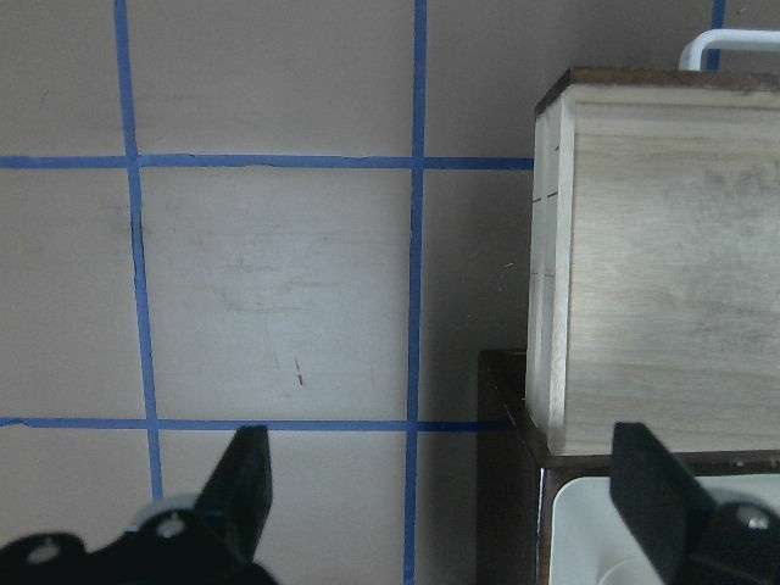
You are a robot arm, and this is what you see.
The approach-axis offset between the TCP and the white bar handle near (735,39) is 0.22 metres.
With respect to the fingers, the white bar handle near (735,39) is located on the right.
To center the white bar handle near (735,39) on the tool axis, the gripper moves 0.18 metres to the right and 0.15 metres up.
